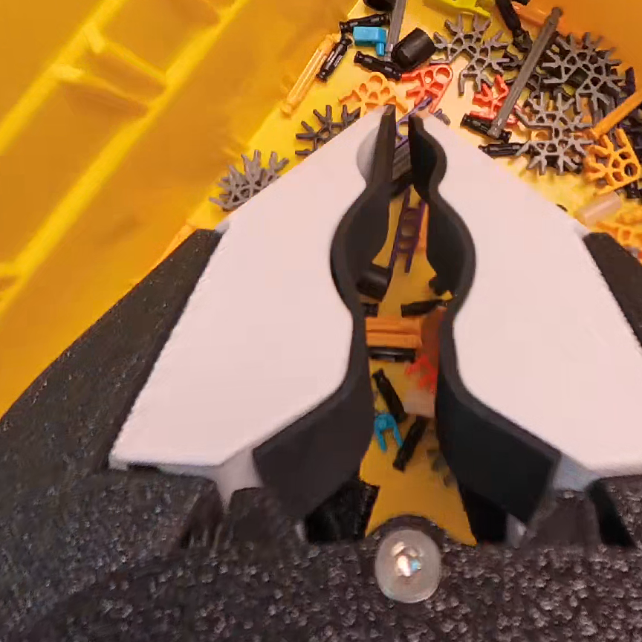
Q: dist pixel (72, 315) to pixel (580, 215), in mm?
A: 131 millimetres
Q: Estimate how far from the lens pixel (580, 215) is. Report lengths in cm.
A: 15 centimetres
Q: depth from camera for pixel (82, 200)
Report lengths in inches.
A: 5 inches
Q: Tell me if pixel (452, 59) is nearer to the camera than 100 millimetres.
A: No
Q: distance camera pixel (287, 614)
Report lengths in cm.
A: 6 centimetres
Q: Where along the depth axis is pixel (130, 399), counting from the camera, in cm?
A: 8 centimetres
